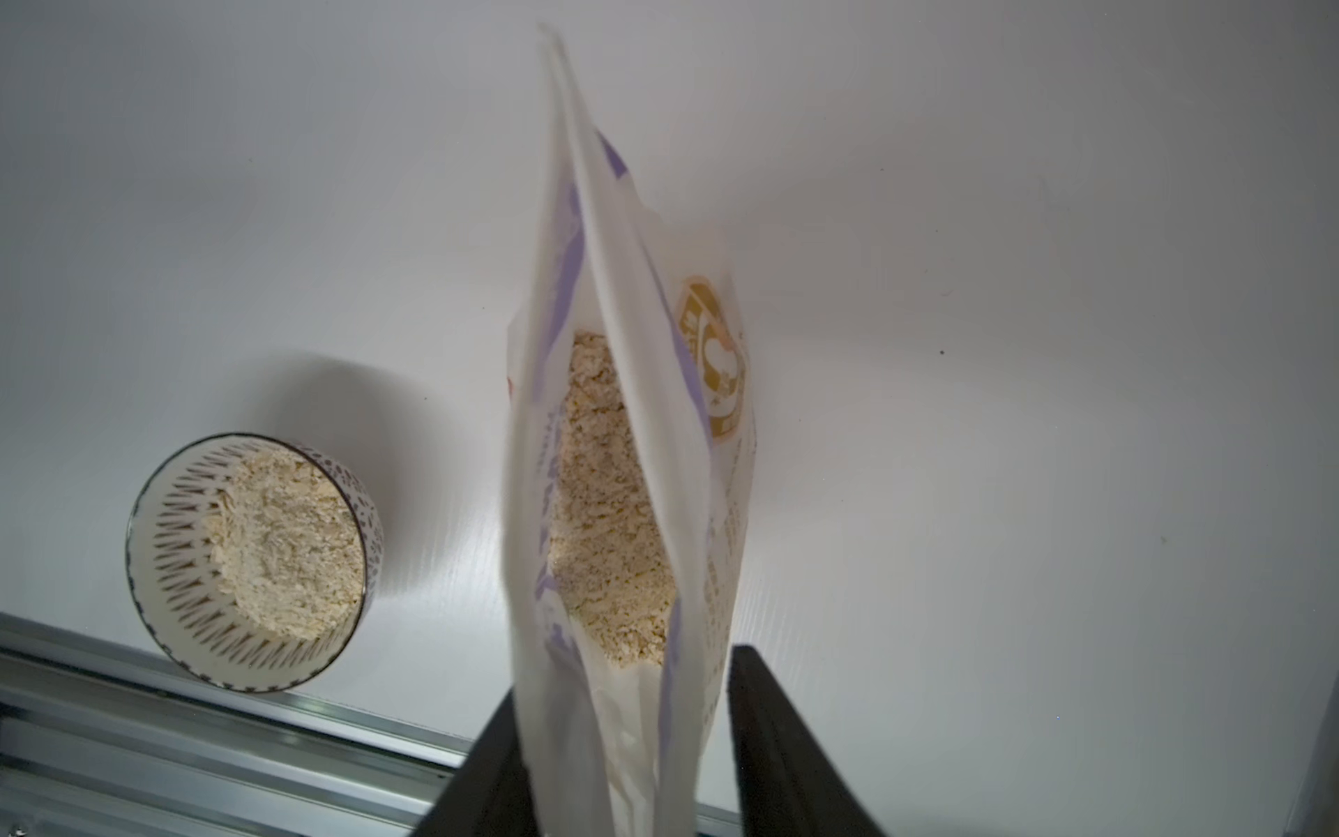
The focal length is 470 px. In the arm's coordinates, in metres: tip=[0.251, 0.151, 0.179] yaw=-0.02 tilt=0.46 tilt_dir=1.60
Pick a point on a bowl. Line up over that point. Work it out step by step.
Bowl: at (206, 635)
Going straight down, the gripper lands at: (653, 680)
Offset right in the picture ≈ -0.226 m
Offset up in the picture ≈ -0.056 m, ignoring height (the point only appears above the landing spot because of the viewpoint)
Picture right, in the arm's axes = (cos(yaw), sin(yaw)) = (cos(-0.02), sin(-0.02)) = (1.000, -0.020)
Picture up, in the arm's axes = (-sin(yaw), cos(yaw)) = (0.020, 1.000)
Move = offset right × picture right + offset up × picture up = -0.226 × (1.000, -0.020) + (-0.056) × (0.020, 1.000) = (-0.227, -0.051) m
New position = tip + move = (0.251, 0.151) + (-0.227, -0.051) = (0.024, 0.100) m
Distance to move = √((-0.227)² + (-0.051)²) = 0.233 m
Lined up already (within 0.02 m)? 0.233 ≥ 0.02, so no
